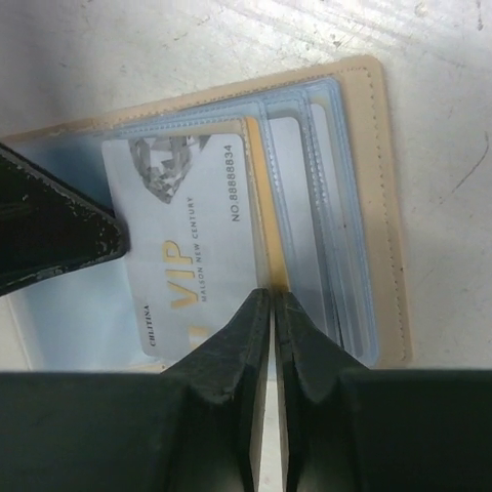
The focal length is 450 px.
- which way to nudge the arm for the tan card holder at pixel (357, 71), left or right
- Right, no doubt.
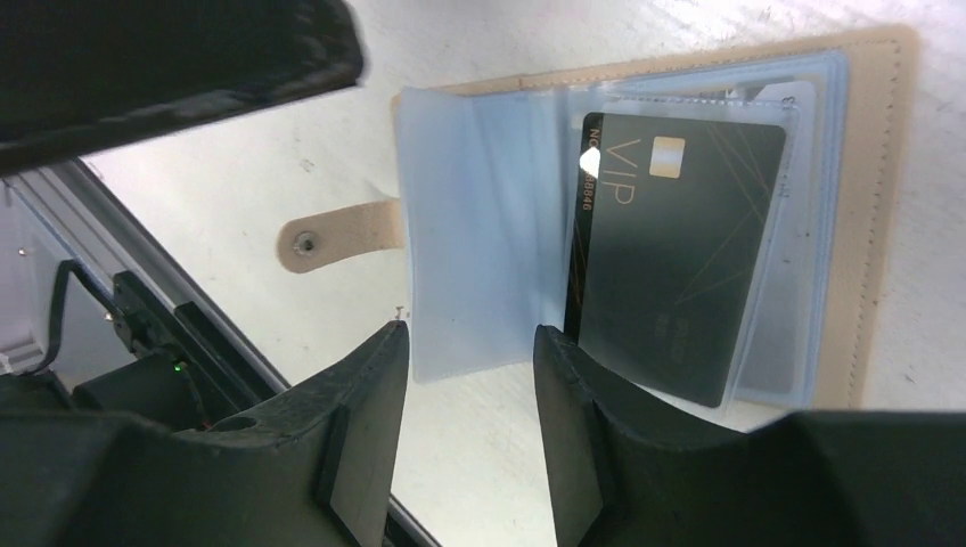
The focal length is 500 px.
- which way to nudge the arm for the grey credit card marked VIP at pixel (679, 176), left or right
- Right, no doubt.
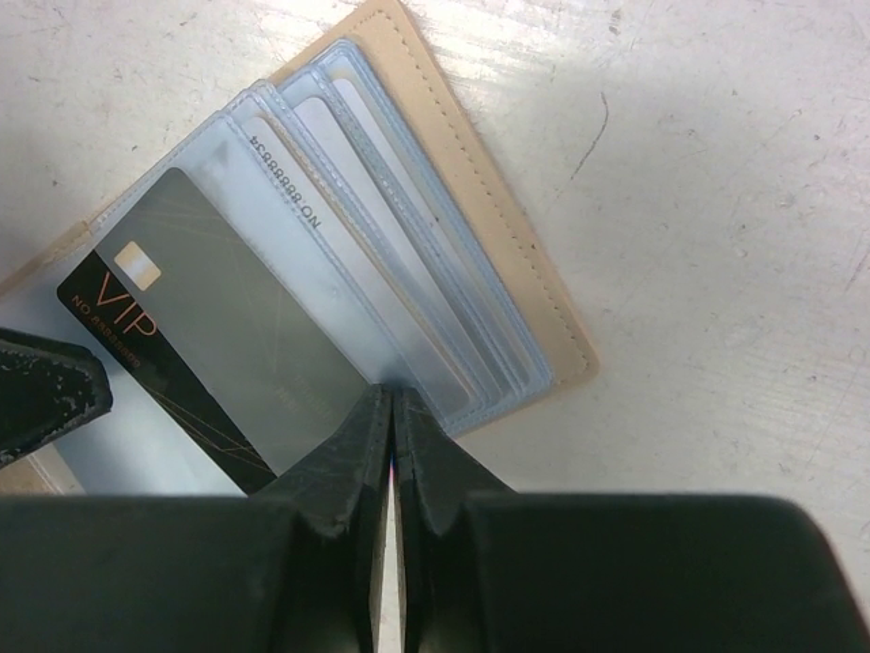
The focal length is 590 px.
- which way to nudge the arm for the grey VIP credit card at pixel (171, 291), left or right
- Left, no doubt.
